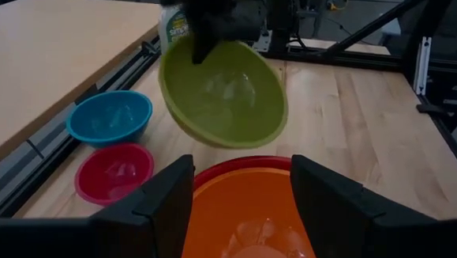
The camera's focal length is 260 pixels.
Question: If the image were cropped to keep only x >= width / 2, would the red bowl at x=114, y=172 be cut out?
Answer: yes

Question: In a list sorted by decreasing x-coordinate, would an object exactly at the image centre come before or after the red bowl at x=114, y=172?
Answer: before

